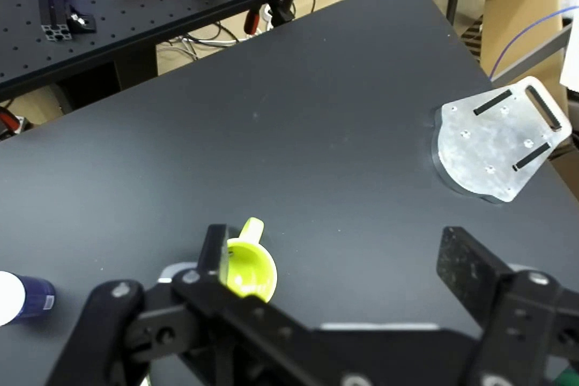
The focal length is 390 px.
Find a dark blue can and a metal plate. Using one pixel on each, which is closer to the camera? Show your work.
Dark blue can: pixel (8, 299), depth ~ 37.6 cm
Metal plate: pixel (496, 140), depth ~ 66.1 cm
Compare the depths: 37.6 < 66.1
Closer: dark blue can
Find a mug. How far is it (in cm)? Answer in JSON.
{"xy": [260, 271], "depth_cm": 49.3}
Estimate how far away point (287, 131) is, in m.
0.603
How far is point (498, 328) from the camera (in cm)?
8.7
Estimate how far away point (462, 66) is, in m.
0.712
